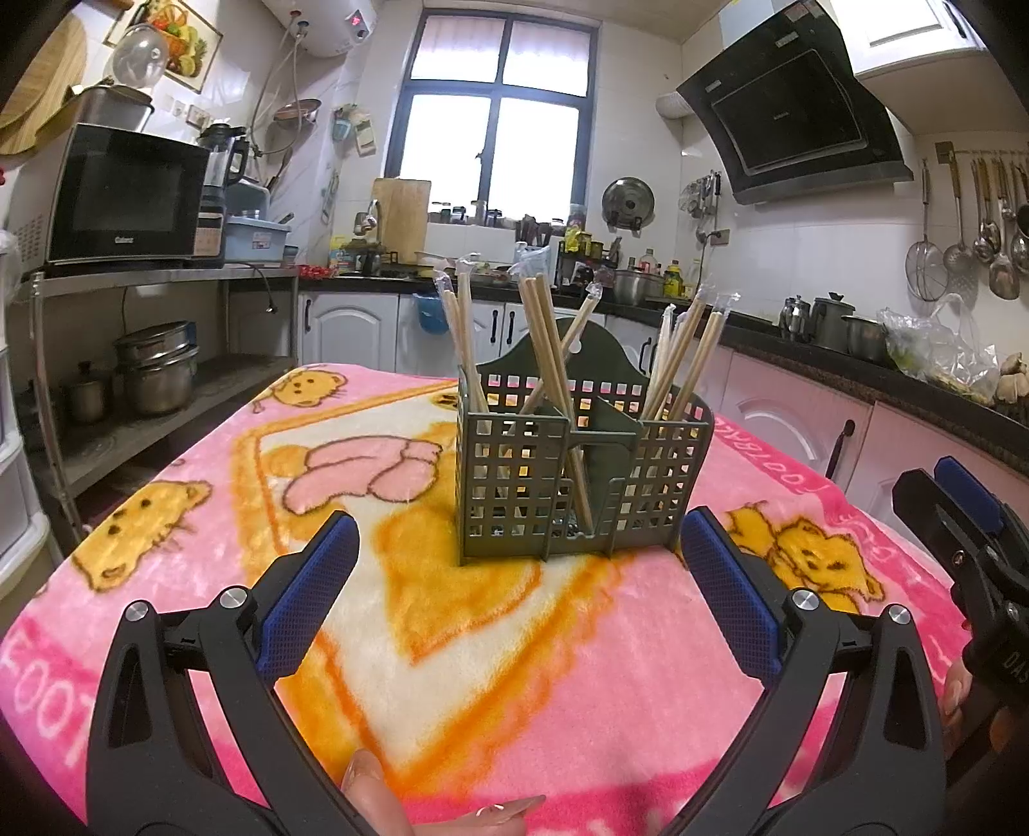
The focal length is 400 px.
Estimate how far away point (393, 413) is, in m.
0.518
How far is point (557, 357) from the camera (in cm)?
26.7
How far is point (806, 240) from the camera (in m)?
1.029
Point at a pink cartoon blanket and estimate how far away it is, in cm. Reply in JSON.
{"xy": [587, 680], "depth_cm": 16.6}
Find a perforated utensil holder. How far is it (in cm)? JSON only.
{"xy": [516, 509], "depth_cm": 25.6}
